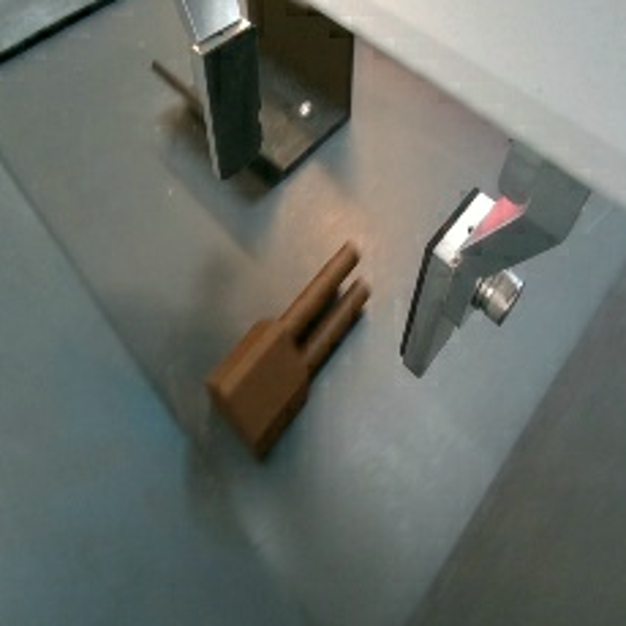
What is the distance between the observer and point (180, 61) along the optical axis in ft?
1.300

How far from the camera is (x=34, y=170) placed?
333 millimetres

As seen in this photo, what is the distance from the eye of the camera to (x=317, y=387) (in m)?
0.244

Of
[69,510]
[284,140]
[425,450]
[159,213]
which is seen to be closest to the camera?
[69,510]

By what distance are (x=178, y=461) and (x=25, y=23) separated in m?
0.398

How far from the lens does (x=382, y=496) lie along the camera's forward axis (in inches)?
8.51

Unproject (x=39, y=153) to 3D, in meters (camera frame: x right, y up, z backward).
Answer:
(-0.226, 0.099, -0.342)

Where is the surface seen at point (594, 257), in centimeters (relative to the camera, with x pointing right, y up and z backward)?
(18.6, 2.8, -28.4)

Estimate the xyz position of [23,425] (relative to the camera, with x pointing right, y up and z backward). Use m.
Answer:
(-0.121, -0.035, -0.172)

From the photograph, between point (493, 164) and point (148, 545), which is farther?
point (493, 164)

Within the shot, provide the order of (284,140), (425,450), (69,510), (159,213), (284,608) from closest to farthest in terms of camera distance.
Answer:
(69,510), (284,608), (425,450), (159,213), (284,140)

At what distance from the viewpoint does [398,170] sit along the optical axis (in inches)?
12.76

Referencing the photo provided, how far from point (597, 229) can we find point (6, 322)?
362mm

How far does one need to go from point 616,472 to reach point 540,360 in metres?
0.082

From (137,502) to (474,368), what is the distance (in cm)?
18.7

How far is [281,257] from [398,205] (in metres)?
0.090

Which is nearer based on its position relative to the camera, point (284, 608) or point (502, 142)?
point (284, 608)

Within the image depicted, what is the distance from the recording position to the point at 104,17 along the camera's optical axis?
43.5 cm

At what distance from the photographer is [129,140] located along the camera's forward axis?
0.346 metres

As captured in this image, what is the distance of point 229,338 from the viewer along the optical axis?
0.852 ft

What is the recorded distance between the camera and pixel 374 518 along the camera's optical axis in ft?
0.693

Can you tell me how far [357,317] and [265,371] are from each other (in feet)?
0.254

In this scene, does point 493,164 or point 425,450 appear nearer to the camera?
point 425,450
